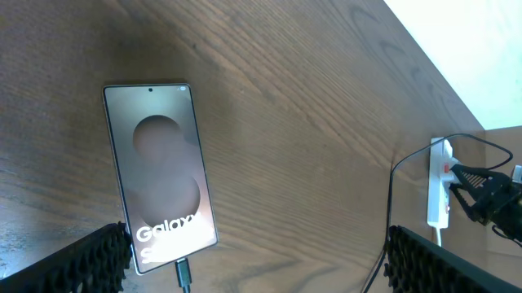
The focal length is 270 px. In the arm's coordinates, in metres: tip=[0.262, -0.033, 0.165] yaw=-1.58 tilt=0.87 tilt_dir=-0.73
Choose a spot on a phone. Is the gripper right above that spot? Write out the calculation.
Phone: at (160, 176)
Where the gripper would land: (140, 209)
Gap right in the picture ≈ 0.014 m
Gap up in the picture ≈ 0.028 m
Picture right, in the arm's axes = (cos(yaw), sin(yaw)) = (cos(-1.58), sin(-1.58)) = (-0.009, -1.000)
Picture up, in the arm's axes = (-sin(yaw), cos(yaw)) = (1.000, -0.009)
Move = gap right * picture right + gap up * picture up = 0.014 * (-0.009, -1.000) + 0.028 * (1.000, -0.009) = (0.028, -0.014) m
Goal = tip + move = (0.262, -0.033) + (0.028, -0.014) = (0.290, -0.047) m
Distance to move = sqrt(0.028^2 + (-0.014)^2) = 0.031 m
Lined up (within 0.02 m)? 0.031 >= 0.02, so no
